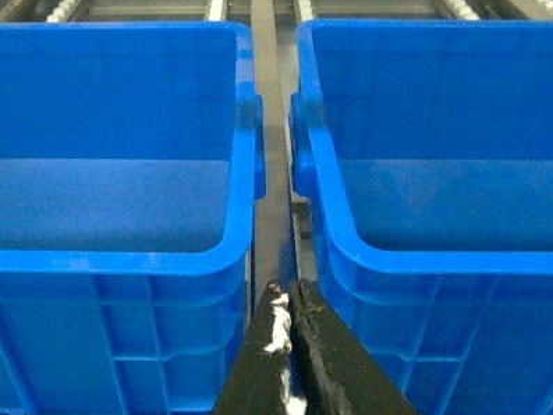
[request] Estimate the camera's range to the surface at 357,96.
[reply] That's 56.6 centimetres.
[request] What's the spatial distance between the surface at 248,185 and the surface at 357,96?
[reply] 27.5 centimetres or so.
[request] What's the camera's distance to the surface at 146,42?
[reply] Somewhere near 51.7 centimetres.
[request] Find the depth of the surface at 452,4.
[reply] Around 105.1 centimetres.
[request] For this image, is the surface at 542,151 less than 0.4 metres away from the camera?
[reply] No
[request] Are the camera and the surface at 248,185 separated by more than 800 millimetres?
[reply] No
